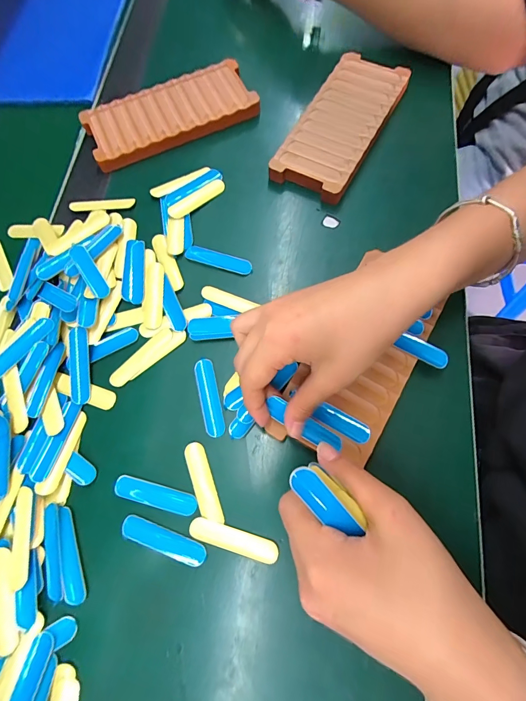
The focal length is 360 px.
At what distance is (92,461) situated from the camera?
270 mm

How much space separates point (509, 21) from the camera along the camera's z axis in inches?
12.60

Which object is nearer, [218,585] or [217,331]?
[218,585]

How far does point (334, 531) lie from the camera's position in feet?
0.602

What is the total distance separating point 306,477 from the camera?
0.178 meters

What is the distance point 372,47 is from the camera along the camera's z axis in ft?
1.345

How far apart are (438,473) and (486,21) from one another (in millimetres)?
408

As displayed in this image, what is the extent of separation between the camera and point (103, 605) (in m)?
0.242

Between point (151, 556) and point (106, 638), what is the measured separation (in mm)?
55

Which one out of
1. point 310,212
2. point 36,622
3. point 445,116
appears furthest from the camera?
point 445,116

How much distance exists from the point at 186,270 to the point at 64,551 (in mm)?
236

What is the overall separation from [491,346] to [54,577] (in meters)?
0.461

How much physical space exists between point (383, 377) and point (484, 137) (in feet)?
1.716

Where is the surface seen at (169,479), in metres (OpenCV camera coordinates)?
(-0.070, 0.096, 0.264)

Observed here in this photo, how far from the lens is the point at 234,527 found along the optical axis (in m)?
0.252

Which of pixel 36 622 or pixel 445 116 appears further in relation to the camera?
pixel 445 116

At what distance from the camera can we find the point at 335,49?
42.1 centimetres

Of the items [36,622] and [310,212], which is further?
[310,212]

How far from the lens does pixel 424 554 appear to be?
178 mm

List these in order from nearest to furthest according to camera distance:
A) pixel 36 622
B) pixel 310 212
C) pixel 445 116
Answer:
pixel 36 622, pixel 310 212, pixel 445 116

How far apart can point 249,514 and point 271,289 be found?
182mm

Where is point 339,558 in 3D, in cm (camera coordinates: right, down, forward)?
(3.8, 10.3, 17.5)

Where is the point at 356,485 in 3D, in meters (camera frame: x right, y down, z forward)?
(0.053, 0.077, 0.202)
